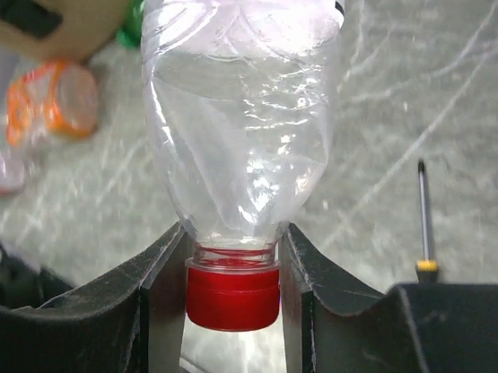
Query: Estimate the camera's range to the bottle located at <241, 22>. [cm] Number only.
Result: 11.8
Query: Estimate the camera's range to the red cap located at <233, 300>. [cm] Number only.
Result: 11.3
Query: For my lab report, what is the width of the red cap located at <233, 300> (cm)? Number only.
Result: 1.7
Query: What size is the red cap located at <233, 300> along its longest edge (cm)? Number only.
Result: 2.8
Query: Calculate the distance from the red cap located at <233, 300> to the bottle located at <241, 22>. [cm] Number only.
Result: 8.3
